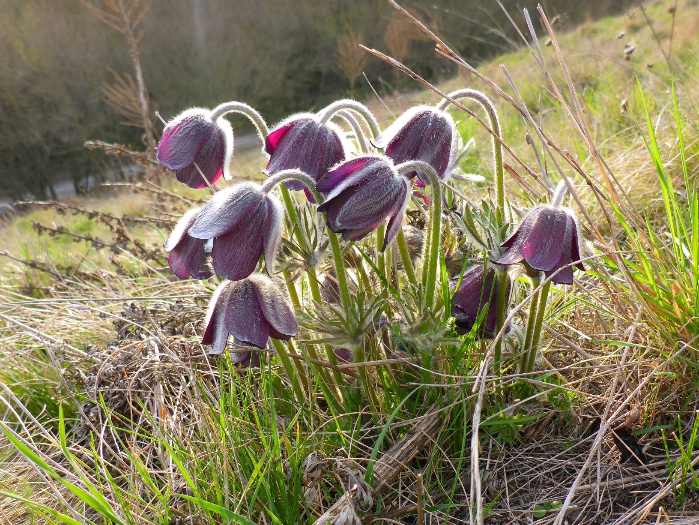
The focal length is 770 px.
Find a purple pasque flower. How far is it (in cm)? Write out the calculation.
Position in the image: (240, 229)
Edges: (233, 280), (246, 182)
Size in the image = √((246 − 233)² + (280 − 182)²) = 99 px
True size ≈ 3.7 cm
Depth = focal length × true size / size in the image = 770 × 3.7 / 99 = 28.8 cm
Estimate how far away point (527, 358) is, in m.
0.330
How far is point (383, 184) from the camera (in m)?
0.288
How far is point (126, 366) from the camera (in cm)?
40.3
